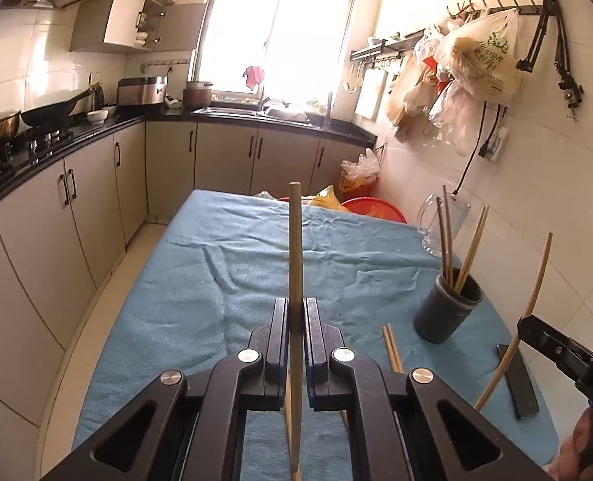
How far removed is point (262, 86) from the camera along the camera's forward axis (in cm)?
166.8

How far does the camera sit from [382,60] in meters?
1.259

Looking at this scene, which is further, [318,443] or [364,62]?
[364,62]

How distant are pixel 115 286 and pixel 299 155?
130.0 centimetres

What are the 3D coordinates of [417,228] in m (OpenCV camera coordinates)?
(0.345, -0.033, 0.664)

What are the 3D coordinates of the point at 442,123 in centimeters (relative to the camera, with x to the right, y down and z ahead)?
(47.4, -38.1, 65.7)

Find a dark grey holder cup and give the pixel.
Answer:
[448,309]

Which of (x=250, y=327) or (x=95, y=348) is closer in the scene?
(x=250, y=327)

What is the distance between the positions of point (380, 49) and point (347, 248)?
1311 mm

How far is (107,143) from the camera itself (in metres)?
0.889

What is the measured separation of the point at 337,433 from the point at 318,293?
0.718ft

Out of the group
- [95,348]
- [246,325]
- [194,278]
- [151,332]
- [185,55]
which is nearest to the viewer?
[151,332]

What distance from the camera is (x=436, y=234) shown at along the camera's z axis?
571mm

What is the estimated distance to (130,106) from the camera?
3.753 ft

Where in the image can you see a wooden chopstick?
(294,254)

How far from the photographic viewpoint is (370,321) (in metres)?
0.357

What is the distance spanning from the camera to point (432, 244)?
584 mm

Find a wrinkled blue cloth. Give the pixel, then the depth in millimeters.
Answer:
[224, 263], 396 millimeters

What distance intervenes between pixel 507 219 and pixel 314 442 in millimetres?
710

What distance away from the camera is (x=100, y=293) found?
101.3cm
